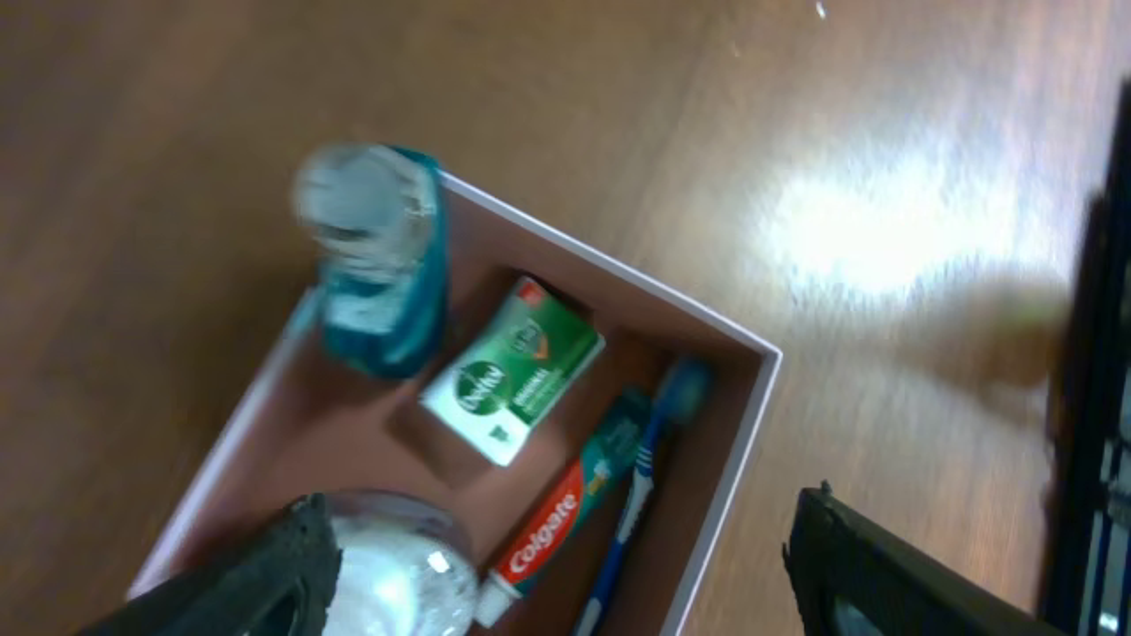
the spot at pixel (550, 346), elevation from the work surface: 3.4 cm
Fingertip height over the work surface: 22.9 cm
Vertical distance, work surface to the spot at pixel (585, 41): 0.0 cm
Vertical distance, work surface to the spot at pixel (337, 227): 17.9 cm
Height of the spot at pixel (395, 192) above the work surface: 17.9 cm
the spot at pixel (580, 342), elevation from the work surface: 3.3 cm
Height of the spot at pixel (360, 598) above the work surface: 13.3 cm
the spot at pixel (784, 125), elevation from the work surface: 0.0 cm
